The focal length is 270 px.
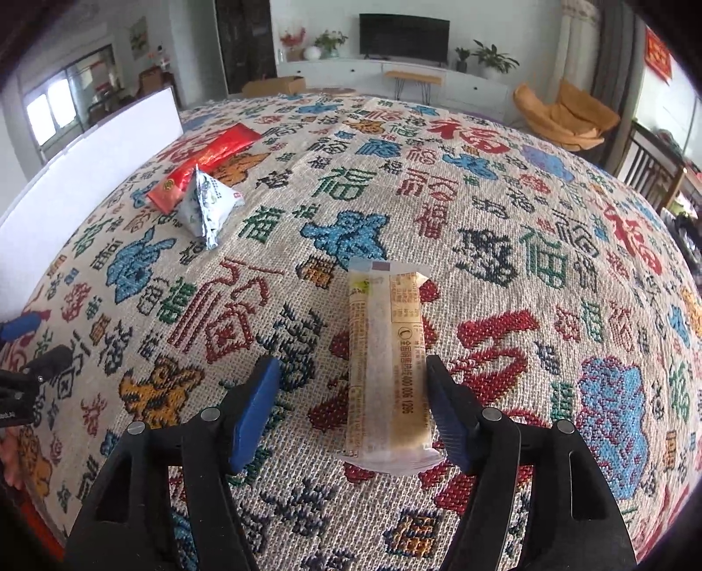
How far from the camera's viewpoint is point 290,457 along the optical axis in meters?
0.10

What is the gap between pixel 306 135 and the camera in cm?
28.7

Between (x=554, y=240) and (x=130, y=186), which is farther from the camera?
(x=130, y=186)

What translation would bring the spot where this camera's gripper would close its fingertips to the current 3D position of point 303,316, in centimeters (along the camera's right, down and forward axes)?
(-2.4, -2.4, 0.9)

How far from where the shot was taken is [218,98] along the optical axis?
107.06 inches

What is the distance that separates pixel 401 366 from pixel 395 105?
45.0 centimetres

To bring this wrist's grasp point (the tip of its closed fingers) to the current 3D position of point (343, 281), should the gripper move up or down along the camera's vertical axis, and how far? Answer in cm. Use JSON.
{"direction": "up", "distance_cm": 4.2}

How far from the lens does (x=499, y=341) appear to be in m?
0.13

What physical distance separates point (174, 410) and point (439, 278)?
0.536ft

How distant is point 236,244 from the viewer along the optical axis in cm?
17.4

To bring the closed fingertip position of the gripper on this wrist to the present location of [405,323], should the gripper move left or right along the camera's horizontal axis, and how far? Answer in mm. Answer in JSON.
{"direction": "right", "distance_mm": 24}

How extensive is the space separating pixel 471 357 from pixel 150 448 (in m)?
0.14

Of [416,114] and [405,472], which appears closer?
[405,472]

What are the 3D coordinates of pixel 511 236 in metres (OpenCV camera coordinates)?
(0.119, -0.039, 0.168)

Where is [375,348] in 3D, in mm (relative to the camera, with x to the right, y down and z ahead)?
(12, 24, 111)

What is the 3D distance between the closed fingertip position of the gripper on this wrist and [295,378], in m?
0.03

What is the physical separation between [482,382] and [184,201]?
217 millimetres

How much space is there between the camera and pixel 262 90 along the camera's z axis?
7.093 feet

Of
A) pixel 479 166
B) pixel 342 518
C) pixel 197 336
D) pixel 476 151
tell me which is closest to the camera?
pixel 342 518

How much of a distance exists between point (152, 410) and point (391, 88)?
284.9 cm

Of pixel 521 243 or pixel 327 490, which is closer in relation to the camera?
pixel 327 490

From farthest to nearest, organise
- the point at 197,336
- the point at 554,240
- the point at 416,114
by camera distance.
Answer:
the point at 416,114 → the point at 554,240 → the point at 197,336

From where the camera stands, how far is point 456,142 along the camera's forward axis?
278mm

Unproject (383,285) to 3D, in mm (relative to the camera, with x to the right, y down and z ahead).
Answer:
(18, -3, 131)

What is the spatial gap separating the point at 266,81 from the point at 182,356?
303.5 cm

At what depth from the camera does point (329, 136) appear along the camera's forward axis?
10.99 inches

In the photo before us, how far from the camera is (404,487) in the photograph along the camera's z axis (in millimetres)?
88
